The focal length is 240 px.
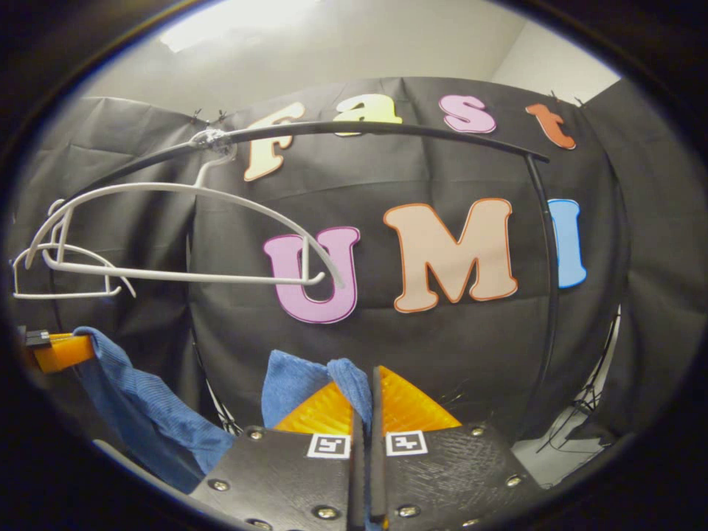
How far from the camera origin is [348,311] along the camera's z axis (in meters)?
0.622

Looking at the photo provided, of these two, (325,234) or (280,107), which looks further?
(280,107)

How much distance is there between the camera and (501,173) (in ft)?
1.761

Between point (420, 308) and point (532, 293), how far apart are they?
33.2cm

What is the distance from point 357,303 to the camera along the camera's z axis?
618 mm

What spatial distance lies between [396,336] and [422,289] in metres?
0.159

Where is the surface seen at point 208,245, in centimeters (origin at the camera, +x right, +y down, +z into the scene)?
(-51.0, -8.0, 71.1)

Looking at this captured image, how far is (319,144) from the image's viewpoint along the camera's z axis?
66.2cm

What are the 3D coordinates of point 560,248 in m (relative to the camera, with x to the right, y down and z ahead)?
(0.588, -0.062, 0.483)

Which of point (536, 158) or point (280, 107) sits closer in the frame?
point (536, 158)

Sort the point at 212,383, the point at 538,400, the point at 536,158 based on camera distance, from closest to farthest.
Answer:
the point at 536,158, the point at 538,400, the point at 212,383

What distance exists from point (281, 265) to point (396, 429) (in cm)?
66.0

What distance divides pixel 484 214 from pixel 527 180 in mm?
220

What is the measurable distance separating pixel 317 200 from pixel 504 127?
68.7 centimetres

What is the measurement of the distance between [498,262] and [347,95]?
831 mm

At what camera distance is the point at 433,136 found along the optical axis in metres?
0.254

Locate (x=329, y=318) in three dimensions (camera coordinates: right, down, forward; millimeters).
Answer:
(-69, 167, 634)

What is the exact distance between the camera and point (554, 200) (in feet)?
1.586

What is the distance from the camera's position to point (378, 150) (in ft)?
2.026

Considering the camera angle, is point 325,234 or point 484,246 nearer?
point 484,246

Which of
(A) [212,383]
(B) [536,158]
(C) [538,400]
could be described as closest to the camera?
(B) [536,158]

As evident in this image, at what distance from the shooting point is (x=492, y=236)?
53.6 centimetres

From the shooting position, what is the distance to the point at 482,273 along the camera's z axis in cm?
54.7
